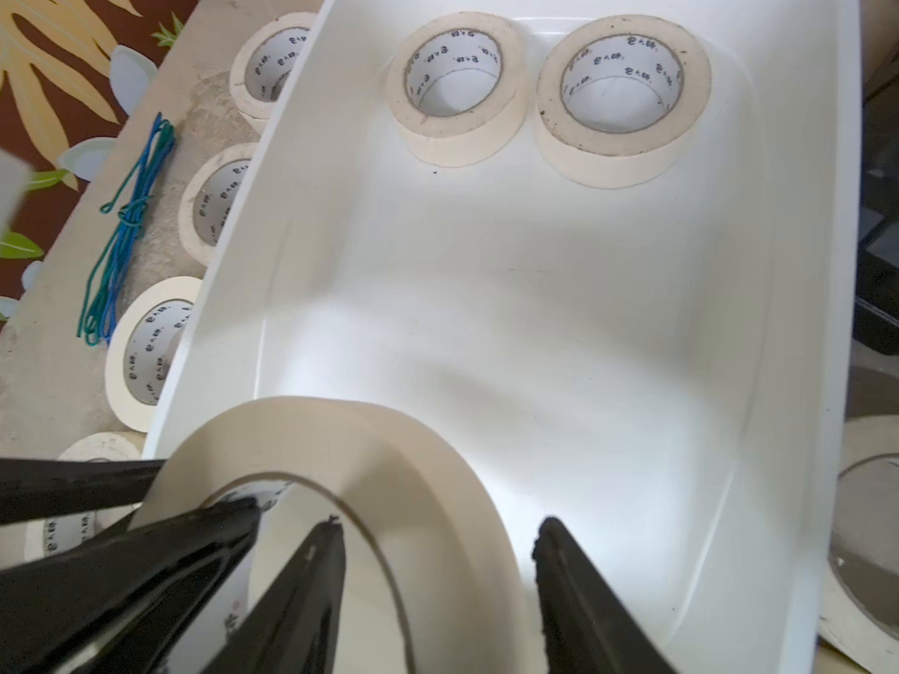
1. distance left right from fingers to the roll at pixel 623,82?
It comes to 0.149m to the right.
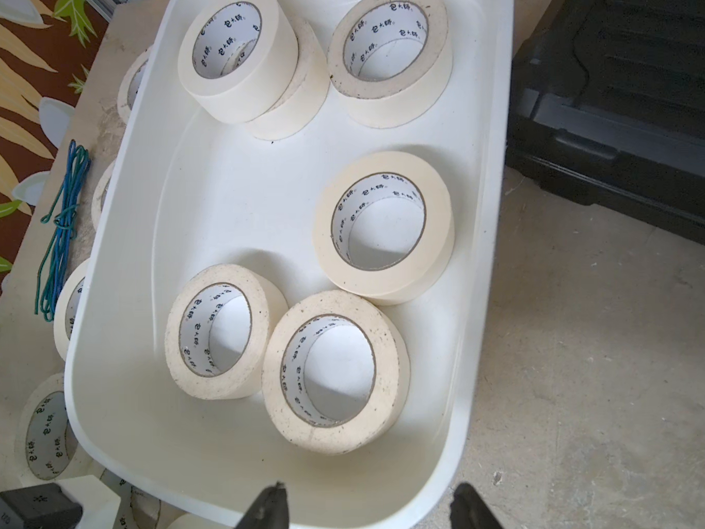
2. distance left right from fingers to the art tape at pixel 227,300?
It comes to 0.142m to the left.
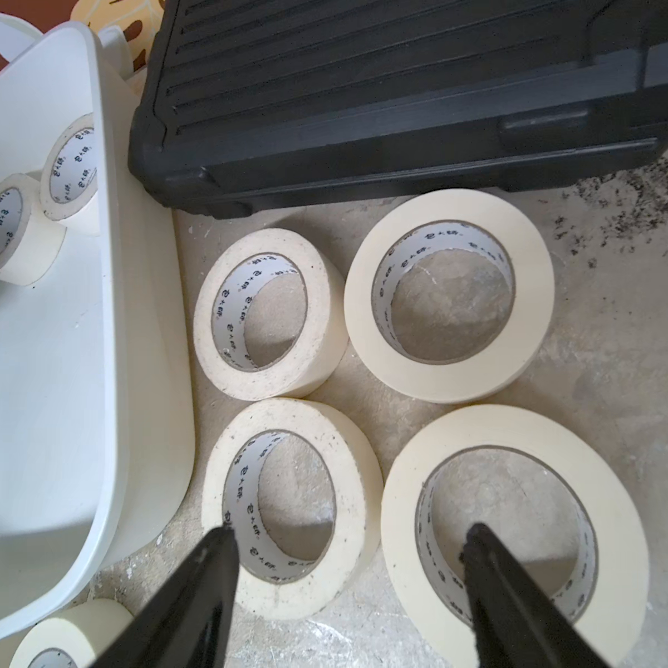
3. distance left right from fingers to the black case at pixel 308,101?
It comes to 0.024m to the left.
